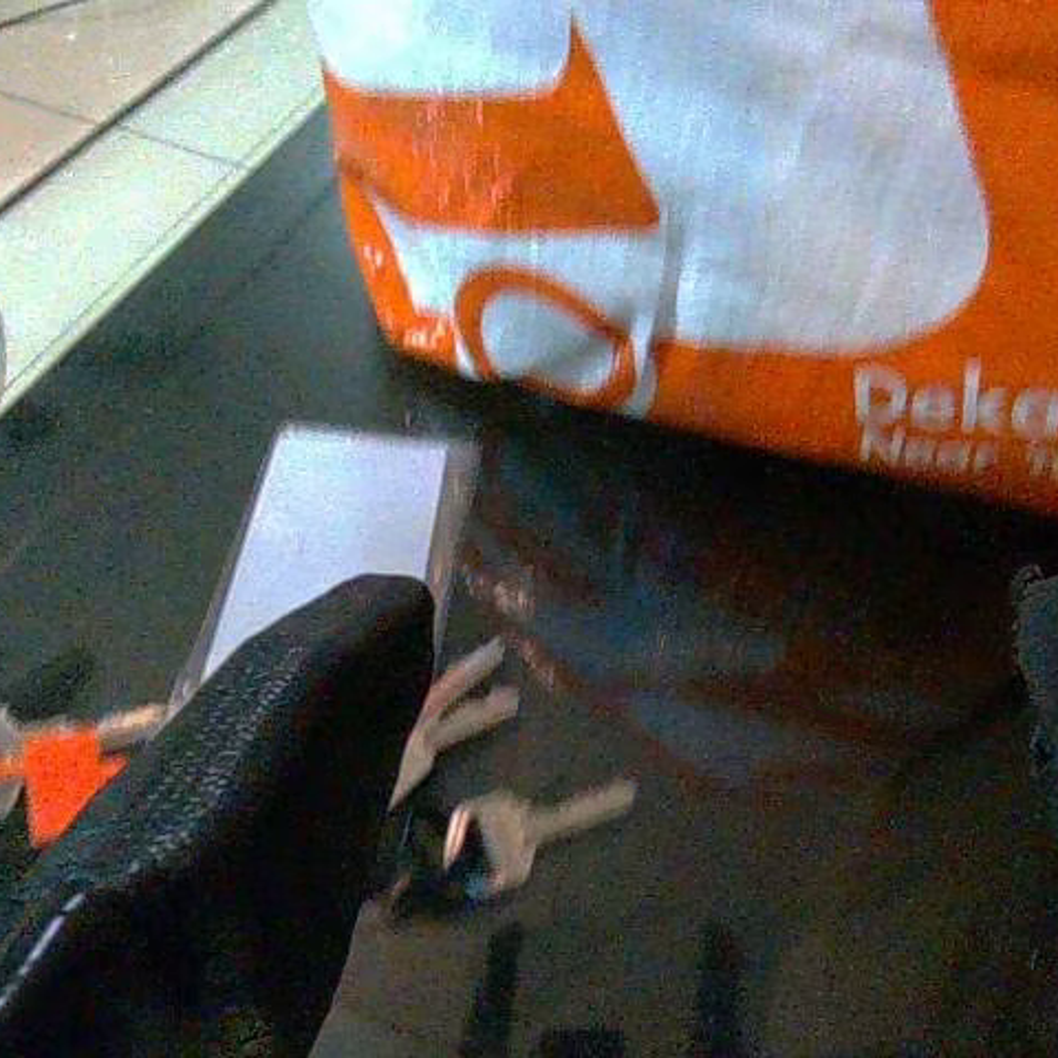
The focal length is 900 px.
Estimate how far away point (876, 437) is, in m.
0.235
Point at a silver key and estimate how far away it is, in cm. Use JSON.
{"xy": [510, 825], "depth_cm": 21.4}
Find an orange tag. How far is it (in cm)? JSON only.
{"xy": [65, 765], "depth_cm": 20.5}
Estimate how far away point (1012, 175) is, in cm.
16.9
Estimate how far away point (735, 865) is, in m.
0.215
